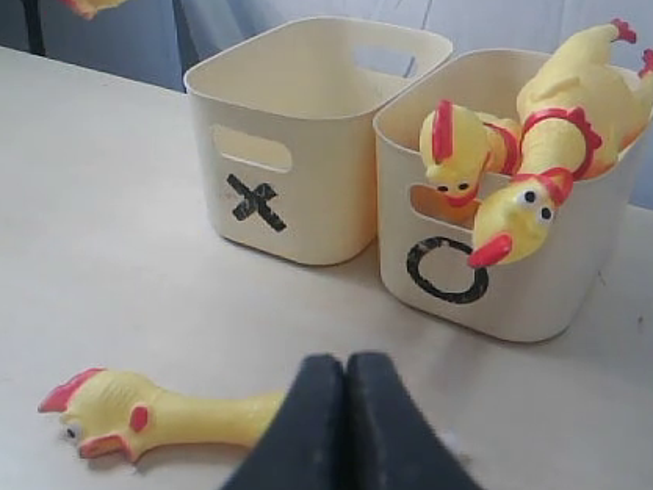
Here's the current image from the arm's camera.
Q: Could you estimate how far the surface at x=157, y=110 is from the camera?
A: About 94.6 centimeters
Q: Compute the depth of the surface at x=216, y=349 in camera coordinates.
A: About 57.3 centimeters
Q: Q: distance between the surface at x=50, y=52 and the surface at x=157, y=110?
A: About 68.5 centimeters
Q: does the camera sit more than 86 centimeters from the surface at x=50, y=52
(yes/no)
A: Yes
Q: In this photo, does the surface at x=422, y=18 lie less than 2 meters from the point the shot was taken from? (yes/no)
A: Yes
